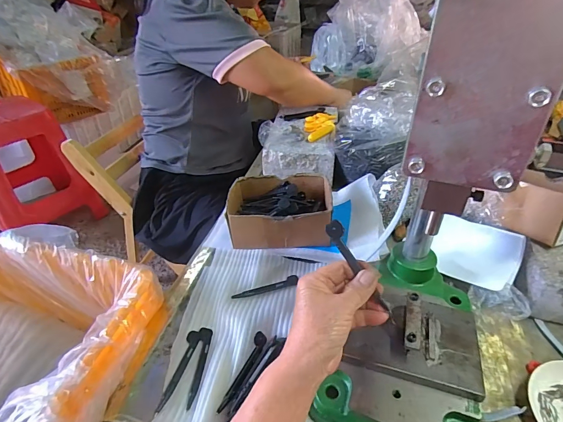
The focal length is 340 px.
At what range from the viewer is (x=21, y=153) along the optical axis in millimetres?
1322

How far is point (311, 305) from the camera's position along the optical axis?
0.974 feet

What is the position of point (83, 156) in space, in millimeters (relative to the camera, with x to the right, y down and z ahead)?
(-474, -130, 825)

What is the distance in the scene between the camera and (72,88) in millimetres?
1296

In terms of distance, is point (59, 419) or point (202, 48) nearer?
point (59, 419)

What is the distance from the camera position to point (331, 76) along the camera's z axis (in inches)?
41.84

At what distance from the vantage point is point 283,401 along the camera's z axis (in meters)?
0.27

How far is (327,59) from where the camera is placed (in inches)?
45.77

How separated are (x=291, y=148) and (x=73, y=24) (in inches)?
49.69

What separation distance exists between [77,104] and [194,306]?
124.0cm

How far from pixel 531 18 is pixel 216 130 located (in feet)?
2.32

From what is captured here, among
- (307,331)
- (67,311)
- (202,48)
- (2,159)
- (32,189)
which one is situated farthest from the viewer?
(32,189)

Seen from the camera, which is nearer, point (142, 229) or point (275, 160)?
point (275, 160)

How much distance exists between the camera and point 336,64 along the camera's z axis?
3.834 ft

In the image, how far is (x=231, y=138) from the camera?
85.9cm

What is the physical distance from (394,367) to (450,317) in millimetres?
97

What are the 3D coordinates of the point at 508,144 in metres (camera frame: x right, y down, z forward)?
(0.146, -0.043, 0.220)

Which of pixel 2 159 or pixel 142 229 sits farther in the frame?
pixel 2 159

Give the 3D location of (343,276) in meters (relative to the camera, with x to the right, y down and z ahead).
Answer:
(0.060, 0.063, 0.331)

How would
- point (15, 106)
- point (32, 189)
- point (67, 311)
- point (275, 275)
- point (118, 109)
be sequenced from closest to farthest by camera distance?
point (275, 275) → point (67, 311) → point (15, 106) → point (32, 189) → point (118, 109)

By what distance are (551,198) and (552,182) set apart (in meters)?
0.13

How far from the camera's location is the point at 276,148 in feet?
2.17

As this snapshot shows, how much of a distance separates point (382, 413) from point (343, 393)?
4.1 cm
